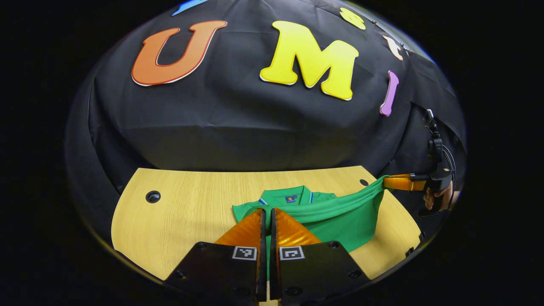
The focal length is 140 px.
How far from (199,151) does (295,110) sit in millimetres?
328

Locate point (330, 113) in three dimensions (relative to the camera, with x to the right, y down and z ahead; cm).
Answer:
(20.1, -16.7, 41.3)

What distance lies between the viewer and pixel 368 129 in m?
0.511

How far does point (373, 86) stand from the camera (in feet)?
1.224

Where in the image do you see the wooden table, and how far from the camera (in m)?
[191,204], 0.293 m

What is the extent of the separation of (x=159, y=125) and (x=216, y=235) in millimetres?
368

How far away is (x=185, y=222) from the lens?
0.775 ft

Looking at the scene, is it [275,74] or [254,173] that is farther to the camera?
[254,173]

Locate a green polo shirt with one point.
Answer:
(335, 212)

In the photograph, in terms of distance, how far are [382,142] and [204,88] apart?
90.9cm

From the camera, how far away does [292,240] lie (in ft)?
0.267

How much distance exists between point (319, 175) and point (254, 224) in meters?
0.454

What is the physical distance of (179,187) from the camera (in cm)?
33.4

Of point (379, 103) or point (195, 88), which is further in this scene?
point (379, 103)

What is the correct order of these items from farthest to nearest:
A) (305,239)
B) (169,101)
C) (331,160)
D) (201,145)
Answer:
(331,160), (201,145), (169,101), (305,239)

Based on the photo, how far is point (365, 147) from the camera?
583 mm

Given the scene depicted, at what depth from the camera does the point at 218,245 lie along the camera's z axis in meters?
0.065

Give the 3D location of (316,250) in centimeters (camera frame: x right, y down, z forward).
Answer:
(2.7, 6.4, 6.1)

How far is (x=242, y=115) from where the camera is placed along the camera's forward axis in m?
0.351
